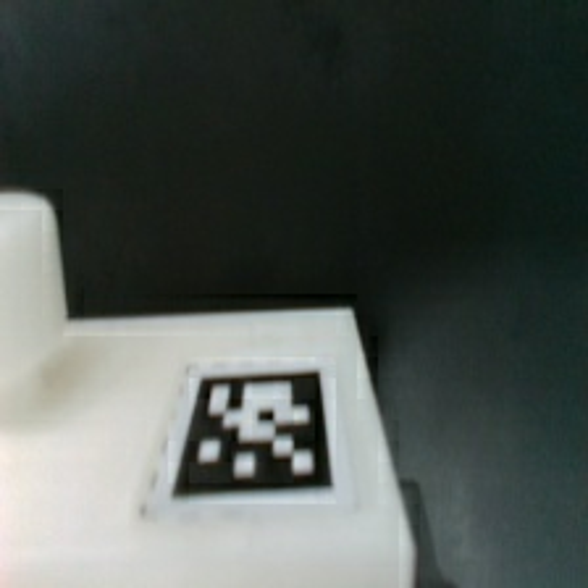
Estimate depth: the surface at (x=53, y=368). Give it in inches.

2.8 in from the camera.

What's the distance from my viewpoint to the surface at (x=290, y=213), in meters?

0.091 m, roughly.

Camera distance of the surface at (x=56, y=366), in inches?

About 2.9 in from the camera.

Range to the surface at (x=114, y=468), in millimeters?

Its depth is about 55 mm.

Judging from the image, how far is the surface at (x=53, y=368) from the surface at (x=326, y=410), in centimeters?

Best guess: 4.8 cm.

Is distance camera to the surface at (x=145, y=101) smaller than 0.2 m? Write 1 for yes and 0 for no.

1

